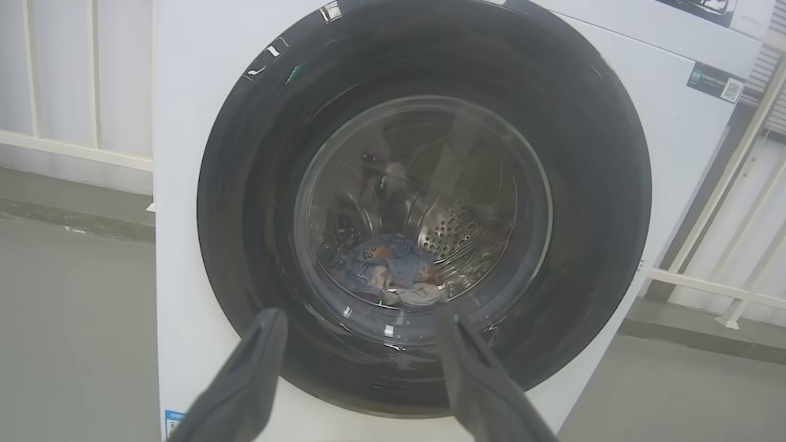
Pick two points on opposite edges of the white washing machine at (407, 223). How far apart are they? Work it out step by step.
Actual span ≈ 59.6 cm
Opposite edges: (156, 223), (676, 223)
Apparent span = 676 - 156 = 520 px
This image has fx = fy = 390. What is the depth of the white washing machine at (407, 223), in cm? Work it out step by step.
Distance from the camera = focal length * actual span / apparent span = 390 * 59.6 / 520 = 44.7 cm
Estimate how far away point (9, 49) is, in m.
1.061
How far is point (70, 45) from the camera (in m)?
1.065
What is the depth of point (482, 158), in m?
0.436
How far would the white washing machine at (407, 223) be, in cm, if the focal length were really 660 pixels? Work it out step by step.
Distance from the camera = focal length * actual span / apparent span = 660 * 59.6 / 520 = 75.6 cm
